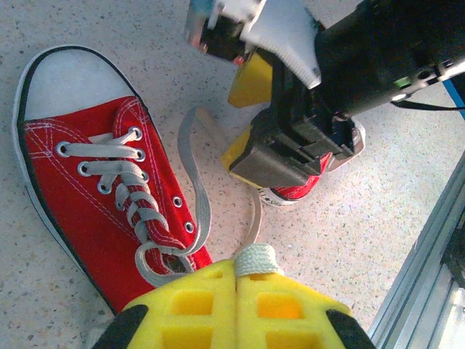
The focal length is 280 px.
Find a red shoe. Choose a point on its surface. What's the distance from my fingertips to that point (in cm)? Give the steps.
Where the fingertips would meet: pixel (236, 278), depth ≈ 9.3 cm
Red shoe: pixel (104, 189), depth ≈ 17.9 cm
Forward = object depth - fingertip depth = 17.9 - 9.3 = 8.6 cm
Right of the fingertips ≈ -8.3 cm
Down from the fingertips ≈ -2.5 cm
Distance = sqrt(forward^2 + right^2 + down^2) = sqrt(8.6^2 + (-8.3)^2 + (-2.5)^2) = 12.2 cm
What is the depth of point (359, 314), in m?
0.299
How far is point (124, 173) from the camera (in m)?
0.173
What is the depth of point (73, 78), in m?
0.177
